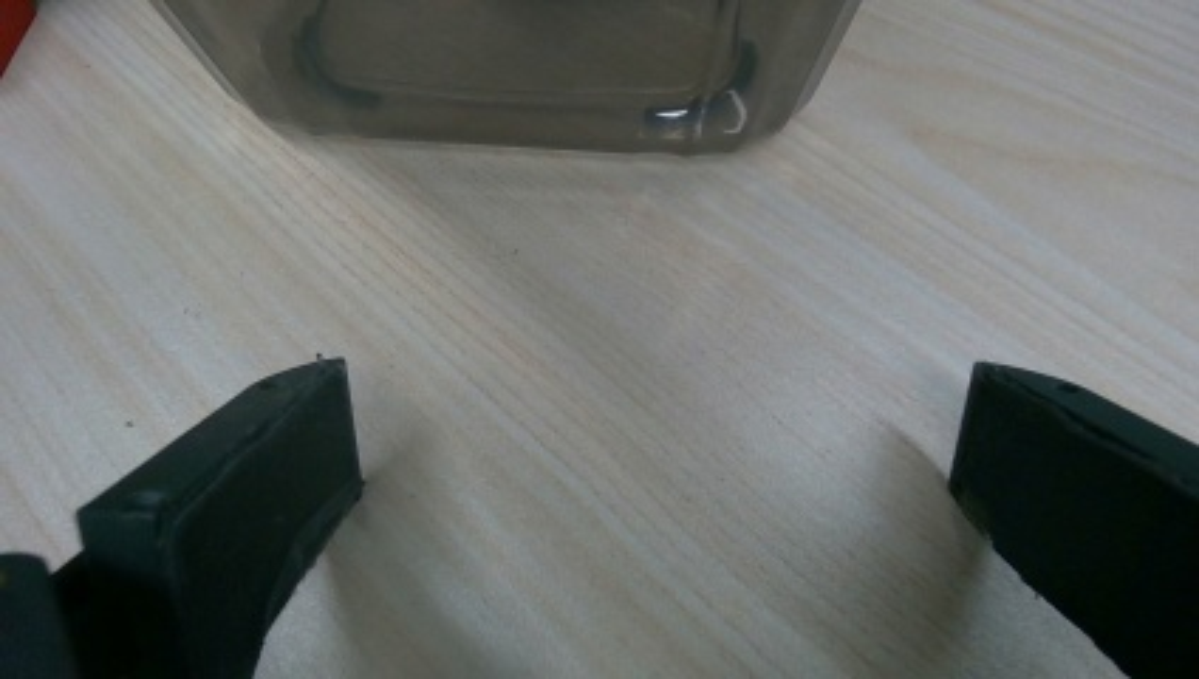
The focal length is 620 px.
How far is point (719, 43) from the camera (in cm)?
14.1
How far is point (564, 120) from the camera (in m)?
0.13
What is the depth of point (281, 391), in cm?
7.4
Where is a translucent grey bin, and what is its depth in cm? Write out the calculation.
Location: (677, 77)
Edge pixels: (219, 76), (821, 76)
Span in pixels = 821 - 219 = 602 px
True span ~ 13.7 cm
Depth = focal length * true span / span in pixels = 620 * 13.7 / 602 = 14.1 cm
